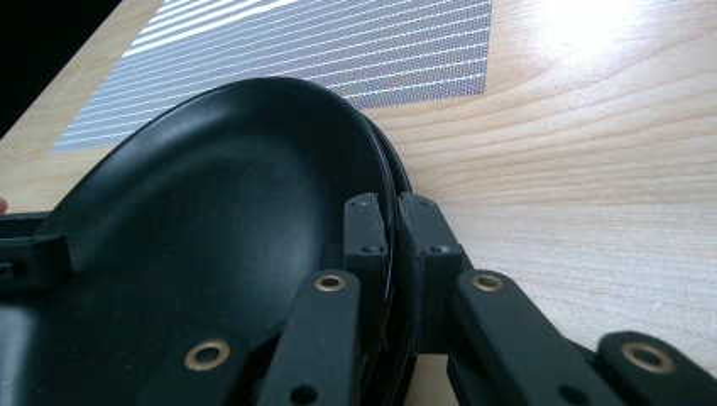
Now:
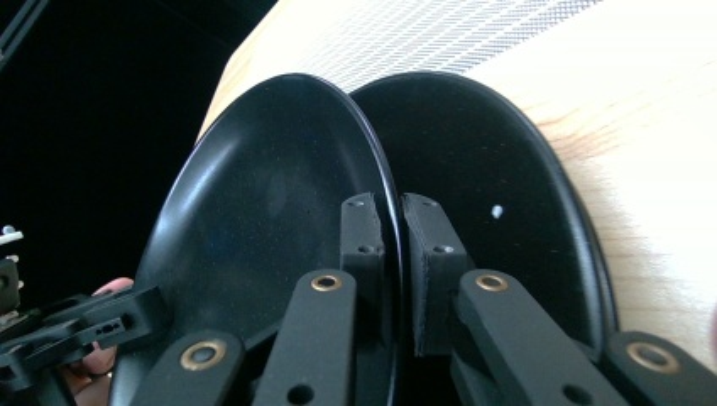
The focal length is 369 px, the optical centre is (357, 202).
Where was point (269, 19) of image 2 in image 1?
out of view
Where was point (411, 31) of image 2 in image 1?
[328, 55]
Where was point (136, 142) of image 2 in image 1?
out of view
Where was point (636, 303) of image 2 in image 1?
hidden
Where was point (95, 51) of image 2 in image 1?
out of view
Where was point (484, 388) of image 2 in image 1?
on the gripper
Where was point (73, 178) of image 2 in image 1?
out of view
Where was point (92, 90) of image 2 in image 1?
out of view
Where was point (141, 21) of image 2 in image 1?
out of view
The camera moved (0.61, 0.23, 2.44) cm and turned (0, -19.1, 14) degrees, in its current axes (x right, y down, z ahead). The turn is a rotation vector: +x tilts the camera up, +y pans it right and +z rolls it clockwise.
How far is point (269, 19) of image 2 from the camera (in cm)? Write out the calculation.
In image 1: out of view, so can't triangulate
Depth: about 57.6 cm
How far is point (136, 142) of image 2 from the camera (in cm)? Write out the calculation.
In image 1: out of view, so can't triangulate
Depth: about 120.2 cm
